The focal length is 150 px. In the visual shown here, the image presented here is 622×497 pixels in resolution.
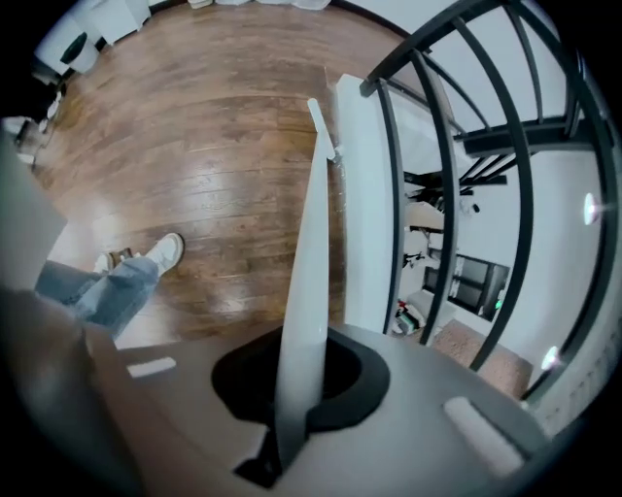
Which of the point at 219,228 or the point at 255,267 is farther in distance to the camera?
the point at 255,267

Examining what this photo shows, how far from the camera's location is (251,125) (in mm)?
456

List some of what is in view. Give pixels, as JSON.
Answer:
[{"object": "handle", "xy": [309, 261]}]

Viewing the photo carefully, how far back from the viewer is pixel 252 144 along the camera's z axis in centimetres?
47.4

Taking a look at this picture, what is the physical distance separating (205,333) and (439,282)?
0.928 m

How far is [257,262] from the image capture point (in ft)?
1.842

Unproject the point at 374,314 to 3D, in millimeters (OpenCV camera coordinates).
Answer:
(320, 338, 626)

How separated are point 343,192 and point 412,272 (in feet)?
15.297

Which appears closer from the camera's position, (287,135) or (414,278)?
(287,135)

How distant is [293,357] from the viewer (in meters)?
0.072

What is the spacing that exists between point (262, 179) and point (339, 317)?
0.751 m

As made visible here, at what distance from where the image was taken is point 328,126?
53.3cm

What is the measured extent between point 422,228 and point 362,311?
14.052ft

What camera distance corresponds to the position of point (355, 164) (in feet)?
1.768

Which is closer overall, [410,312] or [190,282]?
[190,282]

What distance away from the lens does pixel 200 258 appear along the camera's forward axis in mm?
500

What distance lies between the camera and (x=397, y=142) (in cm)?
38.5

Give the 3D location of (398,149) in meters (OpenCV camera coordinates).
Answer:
(0.303, -0.315, 0.391)
